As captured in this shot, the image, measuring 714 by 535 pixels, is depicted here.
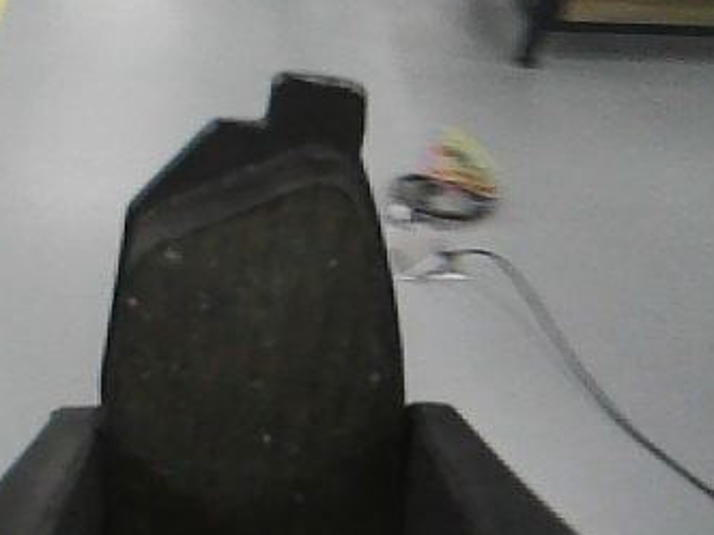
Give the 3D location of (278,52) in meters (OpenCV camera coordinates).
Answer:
(-0.197, -0.545, 2.662)

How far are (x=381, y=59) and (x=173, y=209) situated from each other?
262.8 centimetres

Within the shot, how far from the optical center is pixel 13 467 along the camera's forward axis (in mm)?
107

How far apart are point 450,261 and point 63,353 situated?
734mm

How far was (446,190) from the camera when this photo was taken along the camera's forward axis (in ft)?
7.071

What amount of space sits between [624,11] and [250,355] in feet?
8.984

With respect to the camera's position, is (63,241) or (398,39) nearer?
(63,241)

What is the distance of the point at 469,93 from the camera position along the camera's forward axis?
2.588 metres

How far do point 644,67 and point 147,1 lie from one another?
4.337 feet

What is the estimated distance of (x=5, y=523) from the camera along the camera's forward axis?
9.2 cm

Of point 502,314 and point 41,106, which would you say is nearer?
point 502,314

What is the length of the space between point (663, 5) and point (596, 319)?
1.124 meters

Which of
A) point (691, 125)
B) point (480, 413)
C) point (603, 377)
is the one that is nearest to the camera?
point (480, 413)

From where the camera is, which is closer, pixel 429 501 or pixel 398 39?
pixel 429 501

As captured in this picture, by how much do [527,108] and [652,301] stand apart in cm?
73.0

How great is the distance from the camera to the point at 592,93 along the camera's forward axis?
8.718ft

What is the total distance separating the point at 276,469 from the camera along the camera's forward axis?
11.8cm

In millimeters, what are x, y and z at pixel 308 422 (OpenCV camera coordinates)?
(-5, 17, 119)

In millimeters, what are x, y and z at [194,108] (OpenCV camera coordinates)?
(-367, -361, 2371)

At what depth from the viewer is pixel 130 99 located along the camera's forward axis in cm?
236.8

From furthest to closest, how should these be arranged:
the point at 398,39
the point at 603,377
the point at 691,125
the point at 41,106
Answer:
the point at 398,39, the point at 691,125, the point at 41,106, the point at 603,377

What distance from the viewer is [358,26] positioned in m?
2.839

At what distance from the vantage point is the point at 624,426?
1.698 meters
